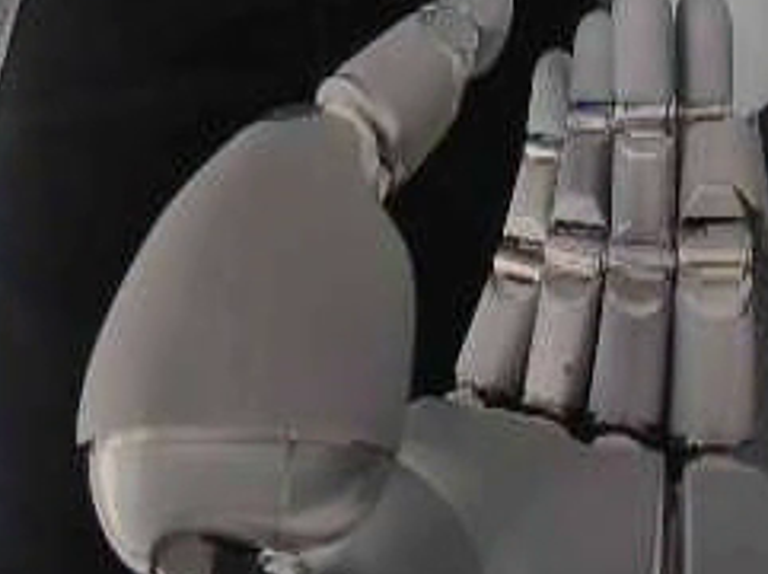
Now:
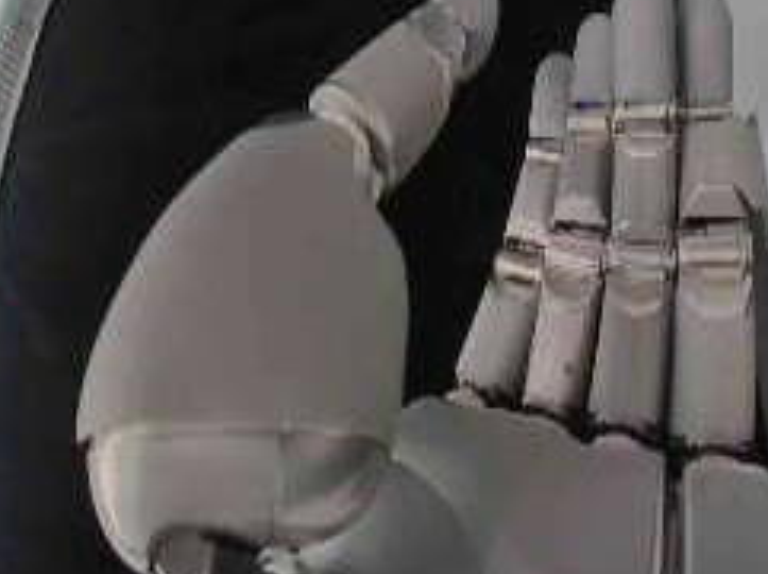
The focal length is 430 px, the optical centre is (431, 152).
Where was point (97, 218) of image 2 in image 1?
[75, 195]
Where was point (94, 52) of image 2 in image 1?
[70, 31]
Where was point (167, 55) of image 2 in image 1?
[142, 32]
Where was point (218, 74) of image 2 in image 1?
[192, 49]
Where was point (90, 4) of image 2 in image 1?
out of view
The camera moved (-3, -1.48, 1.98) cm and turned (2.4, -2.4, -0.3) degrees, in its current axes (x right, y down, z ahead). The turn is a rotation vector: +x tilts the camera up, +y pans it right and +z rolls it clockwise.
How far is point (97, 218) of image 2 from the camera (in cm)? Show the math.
In image 1: (75, 195)
Lens distortion: too large to triangulate
Depth ≈ 97.9 cm
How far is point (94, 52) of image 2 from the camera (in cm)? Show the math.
In image 1: (70, 31)
Lens distortion: too large to triangulate
Depth ≈ 119.9 cm
